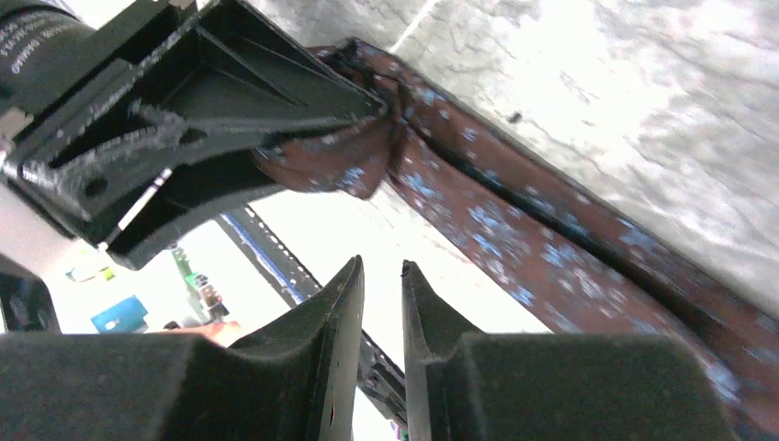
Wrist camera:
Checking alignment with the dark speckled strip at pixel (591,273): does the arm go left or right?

right

